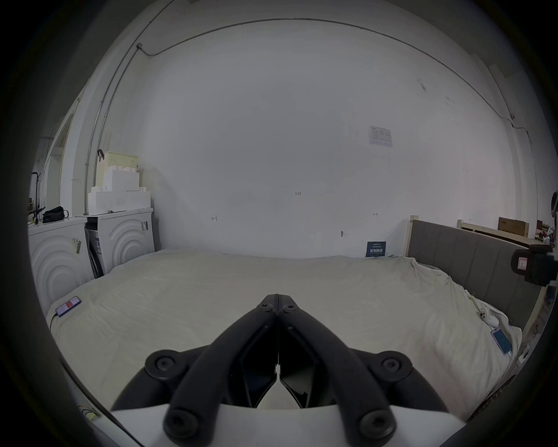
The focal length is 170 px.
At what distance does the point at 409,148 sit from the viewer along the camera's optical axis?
103.0cm

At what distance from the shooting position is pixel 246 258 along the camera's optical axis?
110.8 cm

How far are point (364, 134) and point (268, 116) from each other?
2.507 feet

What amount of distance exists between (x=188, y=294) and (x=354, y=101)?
1700mm

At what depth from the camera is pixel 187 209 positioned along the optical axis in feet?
4.100

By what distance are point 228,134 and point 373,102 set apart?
4.125 ft

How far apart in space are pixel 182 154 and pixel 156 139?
43.1 cm

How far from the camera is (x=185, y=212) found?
1.253 meters

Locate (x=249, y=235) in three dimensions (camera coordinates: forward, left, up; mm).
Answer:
(1232, 228, -89)

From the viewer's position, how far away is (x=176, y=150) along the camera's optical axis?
3.896 ft

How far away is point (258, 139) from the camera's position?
3.712 feet

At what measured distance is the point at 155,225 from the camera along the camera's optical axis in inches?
51.15

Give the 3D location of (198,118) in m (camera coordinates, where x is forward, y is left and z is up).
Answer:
(1.132, 0.710, 0.927)

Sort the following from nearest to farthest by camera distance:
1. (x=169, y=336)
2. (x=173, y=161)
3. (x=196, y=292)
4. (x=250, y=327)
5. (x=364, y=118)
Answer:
(x=250, y=327) < (x=169, y=336) < (x=196, y=292) < (x=364, y=118) < (x=173, y=161)

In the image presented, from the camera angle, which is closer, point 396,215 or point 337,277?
point 337,277

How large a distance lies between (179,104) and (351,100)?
1.566m

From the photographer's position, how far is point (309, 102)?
105.3 centimetres

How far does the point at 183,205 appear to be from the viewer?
124.8 centimetres

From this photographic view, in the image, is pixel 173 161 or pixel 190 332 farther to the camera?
pixel 173 161

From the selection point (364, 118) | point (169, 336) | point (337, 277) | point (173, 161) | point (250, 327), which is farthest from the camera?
point (173, 161)

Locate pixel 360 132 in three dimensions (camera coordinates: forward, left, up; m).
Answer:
(1.058, -0.629, 0.717)

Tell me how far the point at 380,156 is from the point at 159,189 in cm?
193.0
